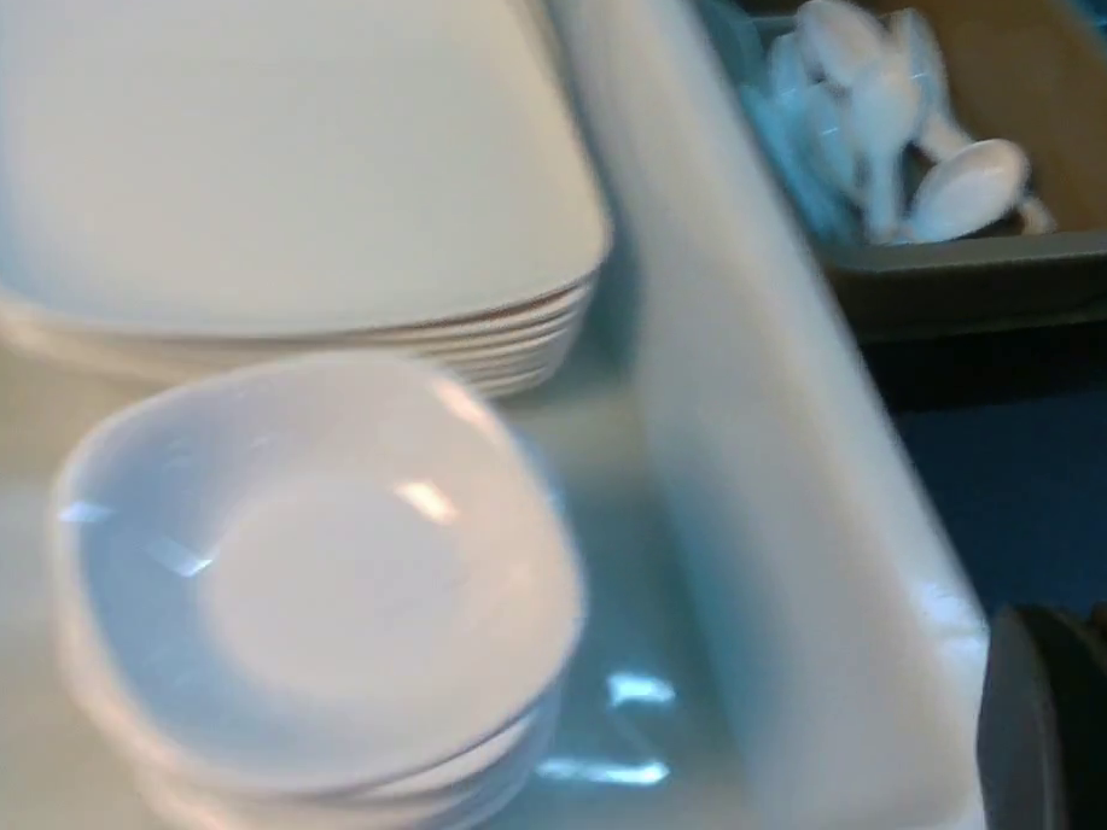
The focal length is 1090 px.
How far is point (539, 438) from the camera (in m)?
0.461
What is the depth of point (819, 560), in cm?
33.4
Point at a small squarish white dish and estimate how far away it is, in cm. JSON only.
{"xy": [320, 568], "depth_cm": 31.0}
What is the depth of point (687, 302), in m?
0.410
